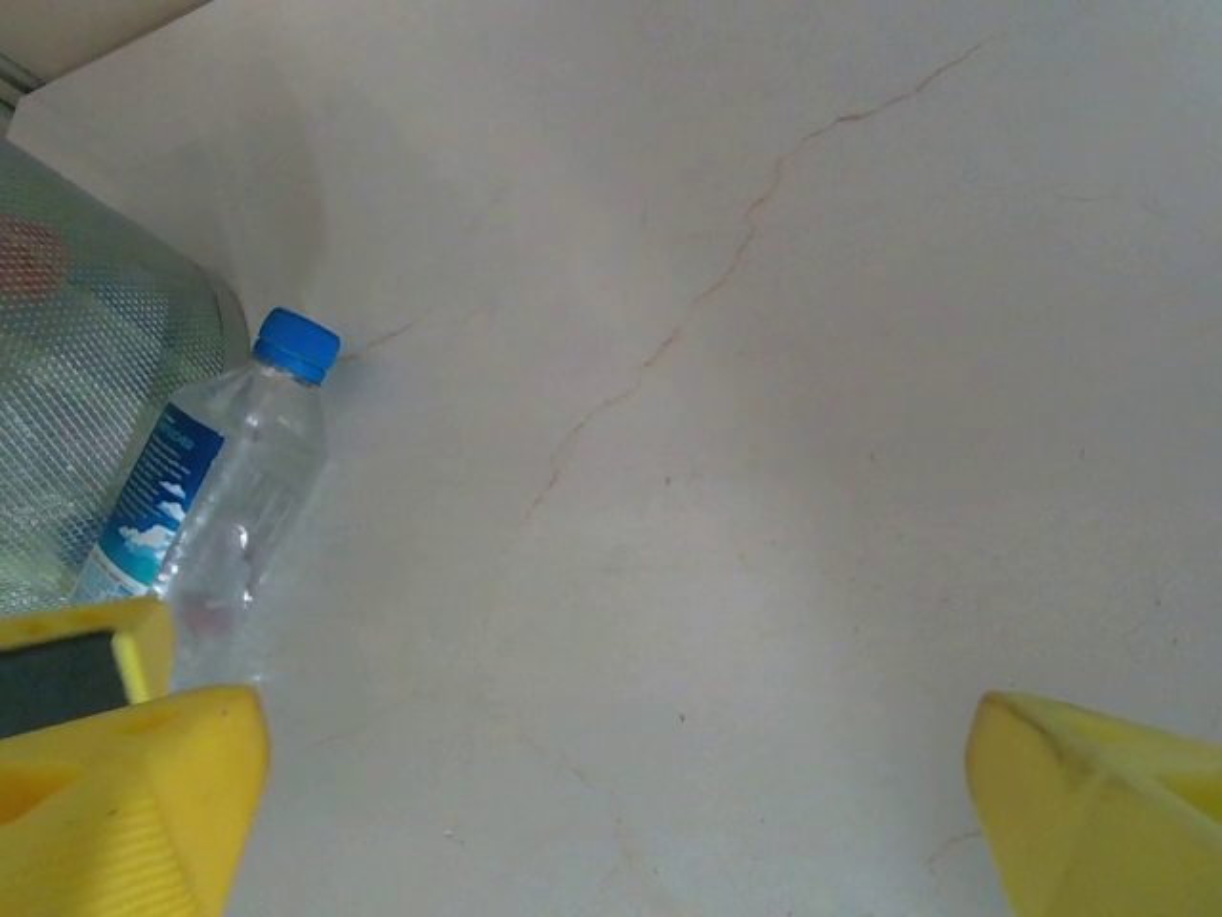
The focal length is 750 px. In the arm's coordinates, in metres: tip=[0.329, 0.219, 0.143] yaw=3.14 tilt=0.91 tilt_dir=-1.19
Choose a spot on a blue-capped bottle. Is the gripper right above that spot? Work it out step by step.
Blue-capped bottle: pixel (226, 469)
Spot straight below the gripper: (823, 731)
Gap right in the picture ≈ -0.209 m
Gap up in the picture ≈ 0.094 m
Picture right, in the arm's axes = (cos(yaw), sin(yaw)) = (cos(3.14), sin(3.14)) = (-1.000, 0.002)
Picture up, in the arm's axes = (-sin(yaw), cos(yaw)) = (-0.002, -1.000)
Move = gap right · picture right + gap up · picture up = -0.209 · (-1.000, 0.002) + 0.094 · (-0.002, -1.000) = (0.209, -0.094) m
Goal = tip + move = (0.329, 0.219) + (0.209, -0.094) = (0.538, 0.125) m
Distance to move = √(0.209² + (-0.094)²) = 0.229 m
Lined up (within 0.02 m)? 0.229 ≥ 0.02, so no
